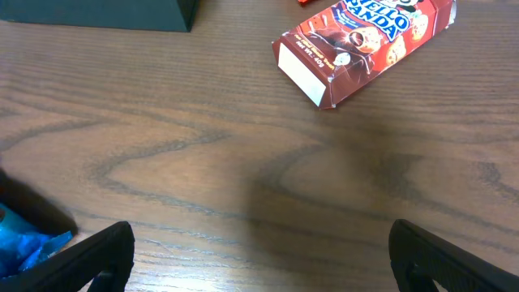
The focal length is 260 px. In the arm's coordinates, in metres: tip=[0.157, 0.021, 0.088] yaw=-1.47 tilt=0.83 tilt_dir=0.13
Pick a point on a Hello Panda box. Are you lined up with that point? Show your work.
Hello Panda box: pixel (365, 40)
Going straight down, the gripper lands at: (261, 249)
Error right in the picture ≈ 0.079 m
Error up in the picture ≈ 0.147 m
Picture right, in the arm's axes = (cos(yaw), sin(yaw)) = (cos(-1.47), sin(-1.47)) = (0.101, -0.995)
Picture up, in the arm's axes = (-sin(yaw), cos(yaw)) = (0.995, 0.101)
Move = error right × picture right + error up × picture up = 0.079 × (0.101, -0.995) + 0.147 × (0.995, 0.101) = (0.154, -0.064) m
New position = tip + move = (0.157, 0.021) + (0.154, -0.064) = (0.311, -0.043) m
Distance to move = √(0.154² + (-0.064)²) = 0.167 m
Lined up (within 0.02 m)? 0.167 ≥ 0.02, so no
